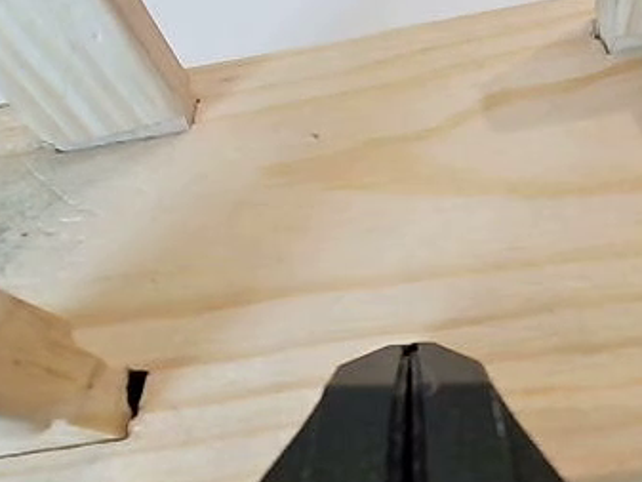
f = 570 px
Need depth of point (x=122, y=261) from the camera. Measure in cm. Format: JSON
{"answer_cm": 14.7}
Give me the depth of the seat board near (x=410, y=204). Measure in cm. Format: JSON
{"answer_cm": 13.5}
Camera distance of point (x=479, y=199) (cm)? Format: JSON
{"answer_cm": 13.0}
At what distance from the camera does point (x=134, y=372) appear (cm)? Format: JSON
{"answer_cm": 12.1}
